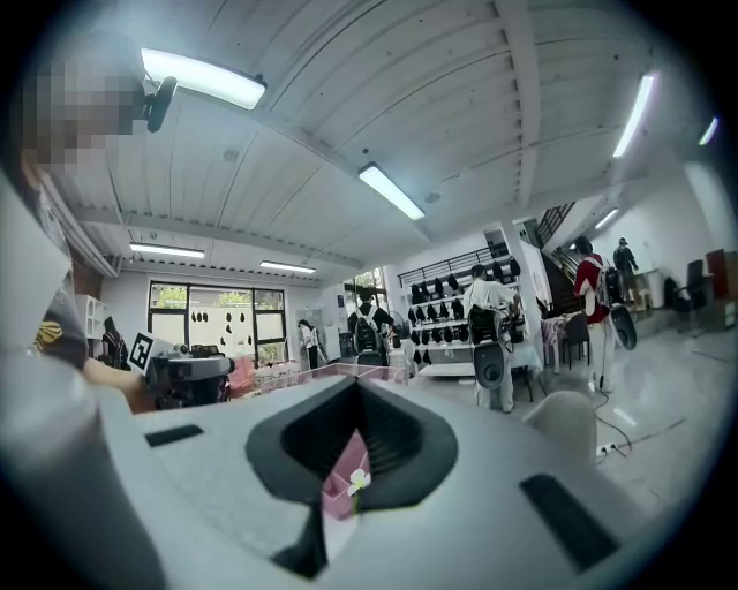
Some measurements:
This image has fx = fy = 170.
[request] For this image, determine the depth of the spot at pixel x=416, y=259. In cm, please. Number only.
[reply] 884.2
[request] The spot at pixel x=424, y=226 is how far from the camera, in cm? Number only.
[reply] 310.6
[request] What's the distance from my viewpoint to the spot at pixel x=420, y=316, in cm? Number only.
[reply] 297.5
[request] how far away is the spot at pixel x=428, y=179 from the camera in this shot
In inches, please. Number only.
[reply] 75.5
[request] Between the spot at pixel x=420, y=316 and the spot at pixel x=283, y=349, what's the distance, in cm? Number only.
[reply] 382.4
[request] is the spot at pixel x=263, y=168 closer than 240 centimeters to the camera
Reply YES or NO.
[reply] YES
